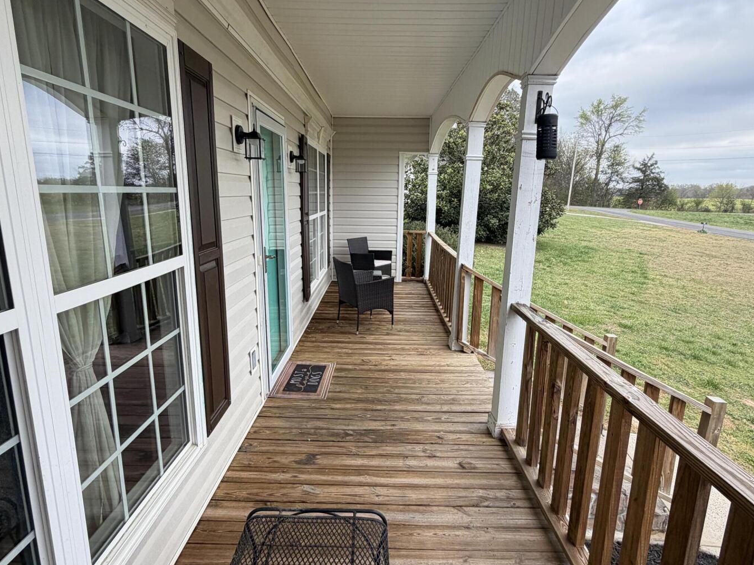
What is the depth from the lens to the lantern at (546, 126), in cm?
235.4
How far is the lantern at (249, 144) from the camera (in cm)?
257.3
